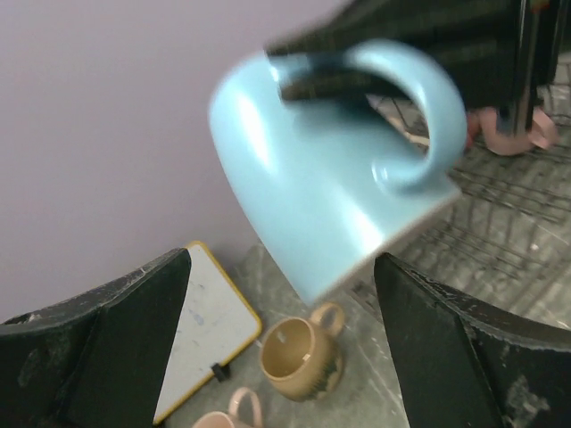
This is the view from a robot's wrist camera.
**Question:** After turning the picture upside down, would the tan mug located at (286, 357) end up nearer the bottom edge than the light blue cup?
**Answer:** No.

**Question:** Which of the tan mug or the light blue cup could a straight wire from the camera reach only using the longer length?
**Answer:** The tan mug.

